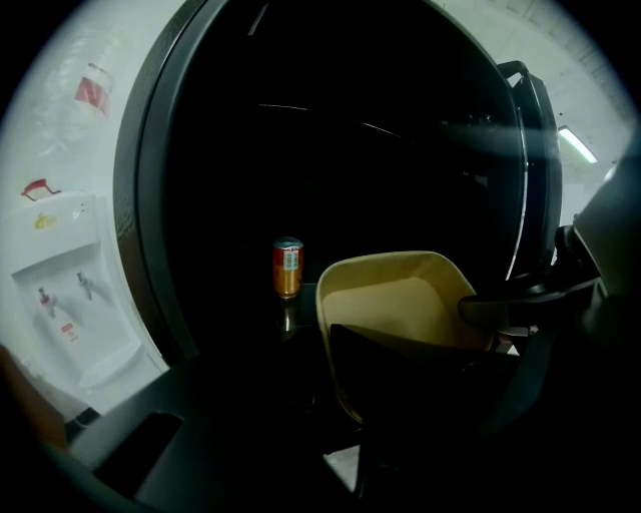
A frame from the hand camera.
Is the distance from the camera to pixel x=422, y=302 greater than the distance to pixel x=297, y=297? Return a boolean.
False
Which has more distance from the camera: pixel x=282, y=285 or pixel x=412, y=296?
Pixel x=282, y=285
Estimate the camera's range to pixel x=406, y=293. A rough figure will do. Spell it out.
One hundred fifty-two millimetres
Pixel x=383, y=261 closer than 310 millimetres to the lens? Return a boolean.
True
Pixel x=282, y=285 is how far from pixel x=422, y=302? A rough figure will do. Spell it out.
Two hundred thirty-two millimetres
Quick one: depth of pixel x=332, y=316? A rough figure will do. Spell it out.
One hundred forty-one millimetres
